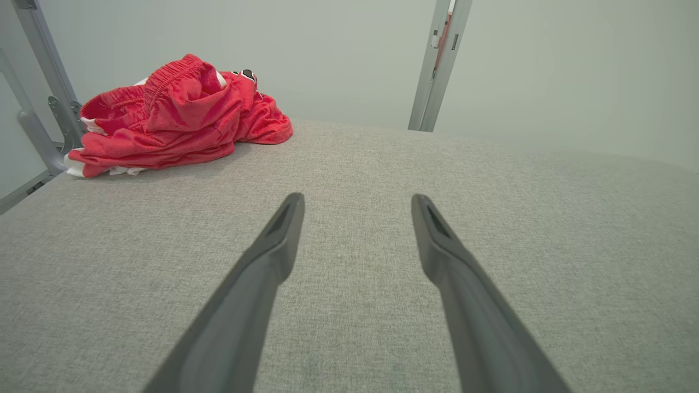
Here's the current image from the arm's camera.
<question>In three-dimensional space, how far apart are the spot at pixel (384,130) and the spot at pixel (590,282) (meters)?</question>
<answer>about 0.32 m</answer>
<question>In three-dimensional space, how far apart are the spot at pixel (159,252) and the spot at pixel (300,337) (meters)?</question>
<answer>about 0.13 m</answer>
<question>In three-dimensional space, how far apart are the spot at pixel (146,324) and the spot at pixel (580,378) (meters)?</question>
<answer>about 0.28 m</answer>
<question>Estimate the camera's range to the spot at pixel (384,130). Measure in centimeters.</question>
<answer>about 44 cm</answer>
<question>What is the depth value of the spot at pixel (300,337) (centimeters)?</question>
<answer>about 17 cm</answer>
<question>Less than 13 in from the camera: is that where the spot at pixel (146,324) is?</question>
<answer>yes</answer>
